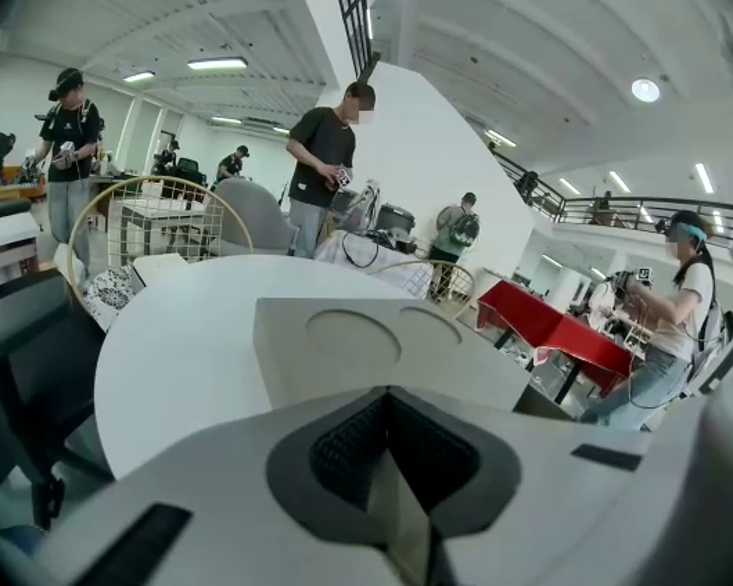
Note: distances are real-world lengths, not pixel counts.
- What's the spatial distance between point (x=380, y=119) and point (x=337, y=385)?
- 386.7 cm.
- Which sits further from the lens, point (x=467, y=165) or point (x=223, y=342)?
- Point (x=467, y=165).
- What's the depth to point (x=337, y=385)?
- 12.8 cm.
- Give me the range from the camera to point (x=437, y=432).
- 6.6 cm.
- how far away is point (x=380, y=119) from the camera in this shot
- 275.5 cm.
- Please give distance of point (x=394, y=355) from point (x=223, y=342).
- 15.5 cm.
